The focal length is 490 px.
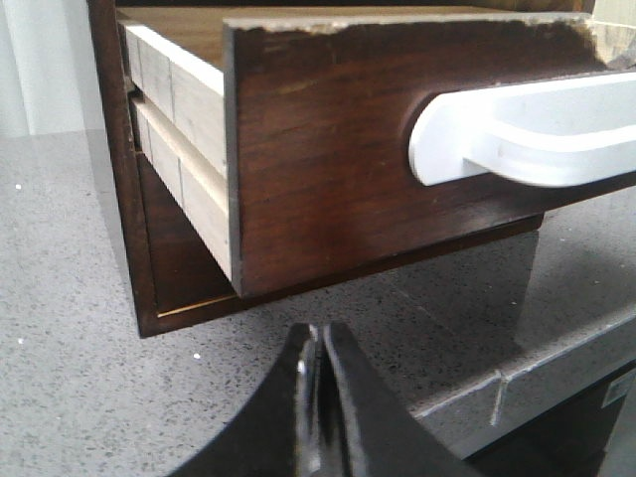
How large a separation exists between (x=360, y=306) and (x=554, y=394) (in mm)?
128

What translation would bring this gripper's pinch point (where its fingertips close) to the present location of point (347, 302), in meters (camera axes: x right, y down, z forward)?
(0.020, 0.025, 0.220)

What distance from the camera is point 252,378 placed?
272 mm

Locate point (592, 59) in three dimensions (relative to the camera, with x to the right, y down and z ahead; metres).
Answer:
(0.100, -0.058, 0.180)

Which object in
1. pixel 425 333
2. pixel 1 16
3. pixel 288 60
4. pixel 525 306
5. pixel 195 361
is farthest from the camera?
pixel 1 16

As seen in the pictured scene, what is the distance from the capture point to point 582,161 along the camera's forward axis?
150 millimetres

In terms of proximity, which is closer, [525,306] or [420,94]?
[420,94]

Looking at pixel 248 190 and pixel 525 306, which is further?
pixel 525 306

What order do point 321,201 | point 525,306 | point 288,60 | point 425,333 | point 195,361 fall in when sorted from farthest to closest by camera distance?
1. point 525,306
2. point 425,333
3. point 195,361
4. point 321,201
5. point 288,60

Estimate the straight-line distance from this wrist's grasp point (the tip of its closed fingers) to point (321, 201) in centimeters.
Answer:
4.9

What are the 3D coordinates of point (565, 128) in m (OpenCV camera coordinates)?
(0.089, -0.032, 0.178)

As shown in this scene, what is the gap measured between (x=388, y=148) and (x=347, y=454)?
10.2 cm

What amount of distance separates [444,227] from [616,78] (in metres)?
0.085

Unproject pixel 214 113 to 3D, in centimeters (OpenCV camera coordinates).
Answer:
(-2.8, -2.8, 13.3)

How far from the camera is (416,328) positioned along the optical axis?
1.027 ft

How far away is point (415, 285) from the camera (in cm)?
35.6

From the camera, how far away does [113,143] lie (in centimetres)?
24.0

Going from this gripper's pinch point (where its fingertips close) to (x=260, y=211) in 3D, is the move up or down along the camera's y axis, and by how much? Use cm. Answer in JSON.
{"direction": "up", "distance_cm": 3.5}

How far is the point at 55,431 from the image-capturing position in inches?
9.41

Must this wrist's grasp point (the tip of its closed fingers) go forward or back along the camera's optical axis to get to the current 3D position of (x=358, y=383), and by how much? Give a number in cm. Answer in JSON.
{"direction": "back", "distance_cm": 3.1}

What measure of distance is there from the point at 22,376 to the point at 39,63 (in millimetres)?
515

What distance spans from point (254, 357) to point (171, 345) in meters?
0.051

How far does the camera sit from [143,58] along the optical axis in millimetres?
198

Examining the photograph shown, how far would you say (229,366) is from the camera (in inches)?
11.03

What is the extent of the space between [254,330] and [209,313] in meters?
0.031

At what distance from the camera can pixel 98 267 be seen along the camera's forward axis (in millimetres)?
372

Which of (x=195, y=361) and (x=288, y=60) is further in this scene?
(x=195, y=361)
